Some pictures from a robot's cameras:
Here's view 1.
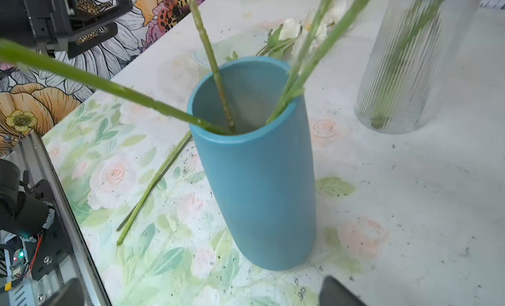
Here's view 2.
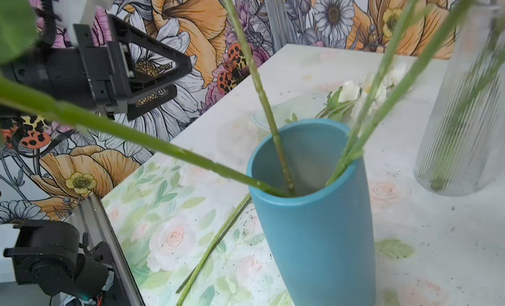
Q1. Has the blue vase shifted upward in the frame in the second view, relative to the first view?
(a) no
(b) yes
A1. a

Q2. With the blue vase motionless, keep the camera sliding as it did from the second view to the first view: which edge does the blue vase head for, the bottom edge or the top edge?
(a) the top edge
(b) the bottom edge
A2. a

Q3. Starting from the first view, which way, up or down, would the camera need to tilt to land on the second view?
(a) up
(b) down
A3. a

